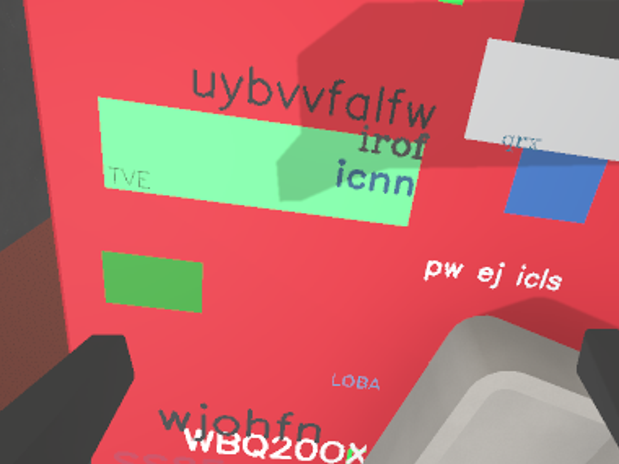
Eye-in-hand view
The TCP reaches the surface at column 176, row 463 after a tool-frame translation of 2.8 in to the left, 3.9 in down and 2.3 in forward.
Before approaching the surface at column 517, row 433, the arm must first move 2.5 in to the right and 3.3 in down.
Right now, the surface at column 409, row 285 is 2.5 in from the gripper tips.
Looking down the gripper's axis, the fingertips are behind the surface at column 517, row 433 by 2.2 in.
